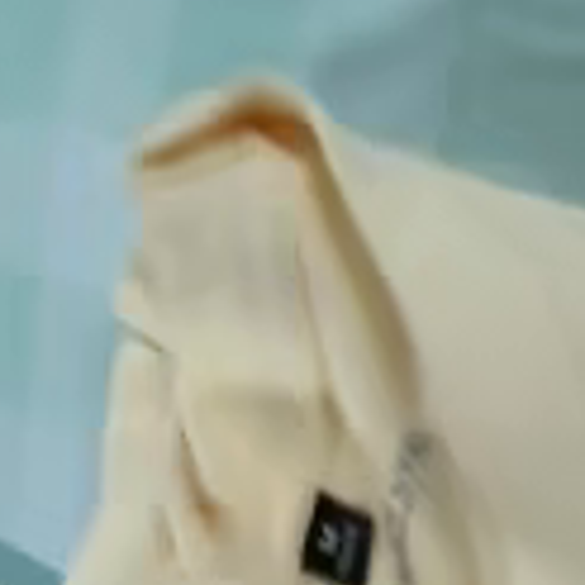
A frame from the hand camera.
The surface at (463, 16) lies at roughly 9.1 inches from the camera.
The surface at (582, 87) is at a depth of 8.5 inches.
The camera's distance to the surface at (21, 387) comes out to 12.1 inches.
